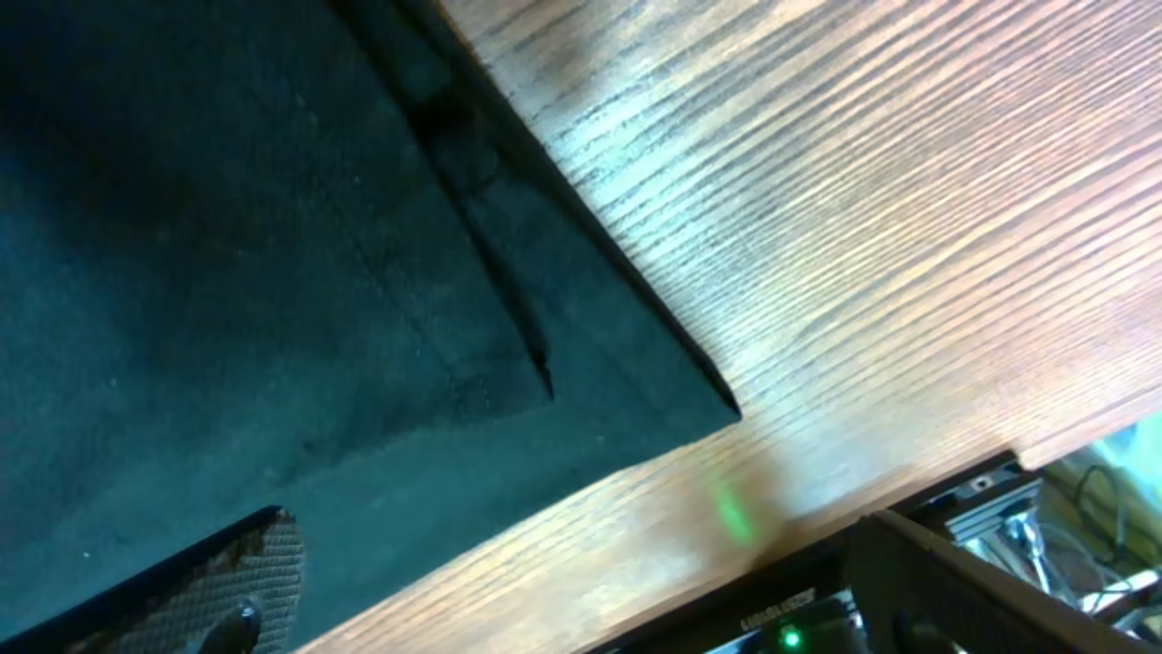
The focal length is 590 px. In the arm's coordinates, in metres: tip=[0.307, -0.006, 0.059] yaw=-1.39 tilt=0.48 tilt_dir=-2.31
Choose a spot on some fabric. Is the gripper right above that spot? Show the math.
Fabric: pixel (336, 327)
Going straight down, the gripper lands at: (495, 289)
Offset right in the image ≈ -0.037 m
Offset up in the image ≈ -0.003 m
Image right, in the arm's axes = (cos(yaw), sin(yaw)) = (cos(-1.39), sin(-1.39)) = (0.180, -0.984)
Image up, in the arm's axes = (-sin(yaw), cos(yaw)) = (0.984, 0.180)
Move = offset right × image right + offset up × image up = -0.037 × (0.180, -0.984) + (-0.003) × (0.984, 0.180) = (-0.010, 0.036) m
New position = tip + move = (0.307, -0.006) + (-0.010, 0.036) = (0.297, 0.030) m
Distance to move = √((-0.010)² + 0.036²) = 0.037 m
Lined up (within 0.02 m)? 0.037 ≥ 0.02, so no
